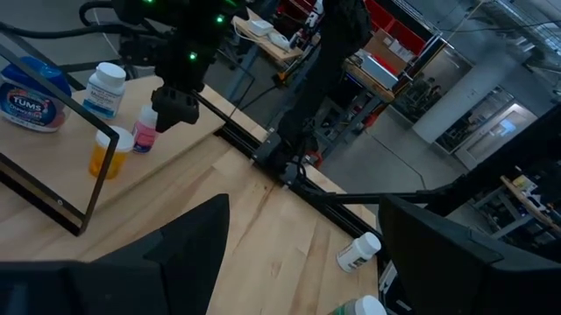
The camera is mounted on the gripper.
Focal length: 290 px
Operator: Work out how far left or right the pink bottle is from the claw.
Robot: left by 0.227 m
